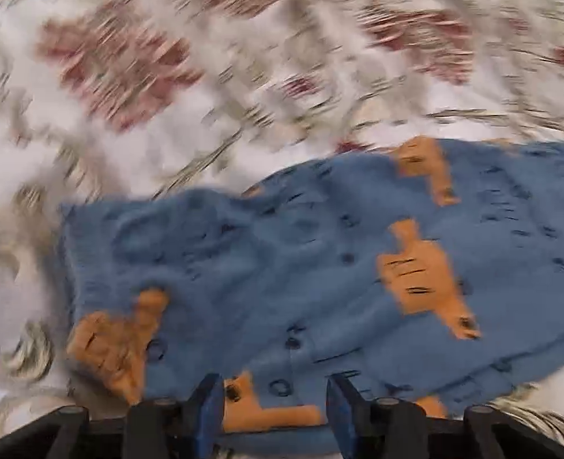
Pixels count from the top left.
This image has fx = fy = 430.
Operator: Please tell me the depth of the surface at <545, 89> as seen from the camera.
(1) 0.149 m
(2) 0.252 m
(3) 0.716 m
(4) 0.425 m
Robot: 4
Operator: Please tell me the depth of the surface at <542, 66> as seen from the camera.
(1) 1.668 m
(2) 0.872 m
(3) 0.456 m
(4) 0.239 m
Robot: 3
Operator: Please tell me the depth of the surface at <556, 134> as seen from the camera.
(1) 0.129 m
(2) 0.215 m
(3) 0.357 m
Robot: 3
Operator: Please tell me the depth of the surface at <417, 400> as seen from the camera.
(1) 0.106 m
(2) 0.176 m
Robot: 2
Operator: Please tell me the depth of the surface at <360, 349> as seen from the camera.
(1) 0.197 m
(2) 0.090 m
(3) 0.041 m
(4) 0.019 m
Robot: 1
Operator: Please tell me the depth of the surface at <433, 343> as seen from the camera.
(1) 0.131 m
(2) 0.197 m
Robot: 2
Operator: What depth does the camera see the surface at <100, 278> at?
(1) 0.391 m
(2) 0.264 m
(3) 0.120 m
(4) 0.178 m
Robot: 4
